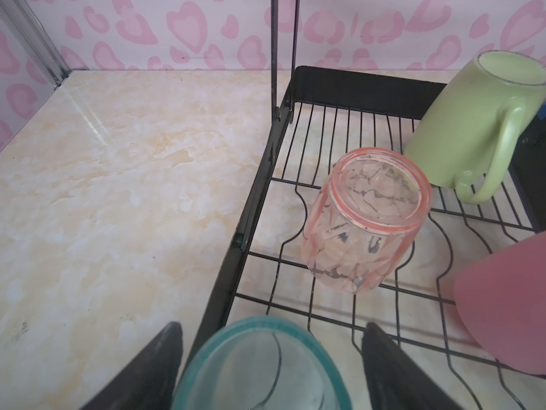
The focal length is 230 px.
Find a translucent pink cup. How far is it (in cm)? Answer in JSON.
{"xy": [367, 214], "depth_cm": 13.9}
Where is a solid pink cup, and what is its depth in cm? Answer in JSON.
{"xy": [531, 295], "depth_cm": 14.0}
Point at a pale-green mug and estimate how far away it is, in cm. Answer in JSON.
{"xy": [477, 118], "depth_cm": 20.0}
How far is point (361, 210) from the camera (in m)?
0.141
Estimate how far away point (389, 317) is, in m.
0.203
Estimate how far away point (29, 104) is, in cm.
44.3
